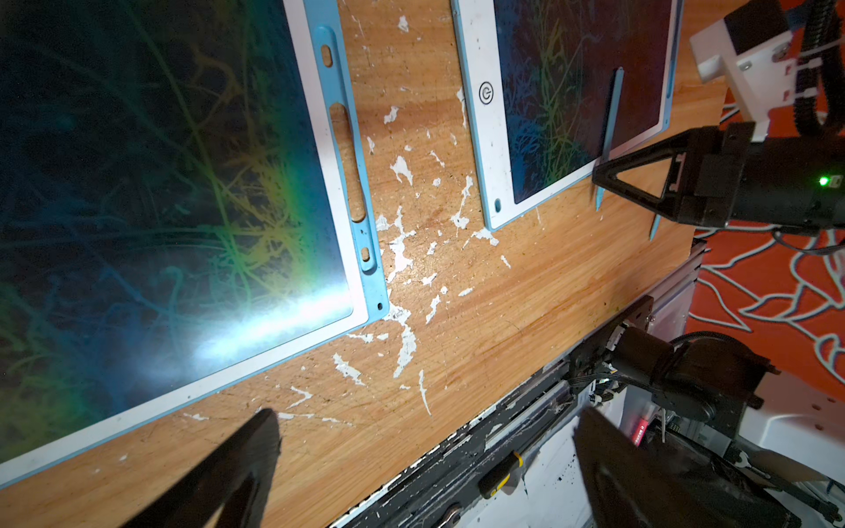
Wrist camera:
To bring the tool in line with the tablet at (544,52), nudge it right.
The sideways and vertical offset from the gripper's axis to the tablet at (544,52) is 8.8 cm right and 11.6 cm up.
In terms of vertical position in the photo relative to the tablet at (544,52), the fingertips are further down.
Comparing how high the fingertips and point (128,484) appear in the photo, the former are higher.
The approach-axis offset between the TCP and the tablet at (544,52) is 19.6 cm.
